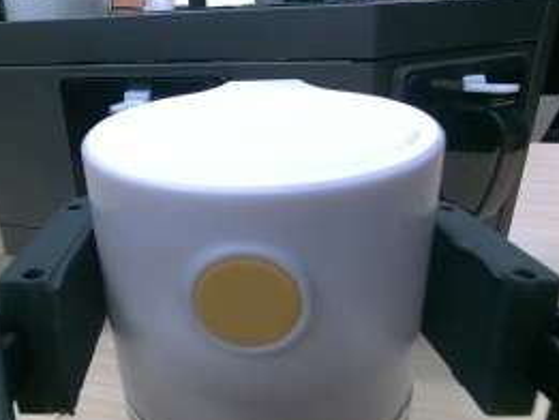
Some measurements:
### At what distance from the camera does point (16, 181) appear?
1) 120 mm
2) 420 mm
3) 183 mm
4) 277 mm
4

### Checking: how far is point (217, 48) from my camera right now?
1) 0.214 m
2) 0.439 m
1

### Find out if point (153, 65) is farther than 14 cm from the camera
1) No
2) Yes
2

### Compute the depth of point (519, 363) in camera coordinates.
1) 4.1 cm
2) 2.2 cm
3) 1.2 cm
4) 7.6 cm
4

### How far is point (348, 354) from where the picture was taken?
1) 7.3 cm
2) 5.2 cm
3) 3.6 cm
1

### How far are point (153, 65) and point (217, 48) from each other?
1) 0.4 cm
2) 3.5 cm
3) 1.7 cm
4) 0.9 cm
2

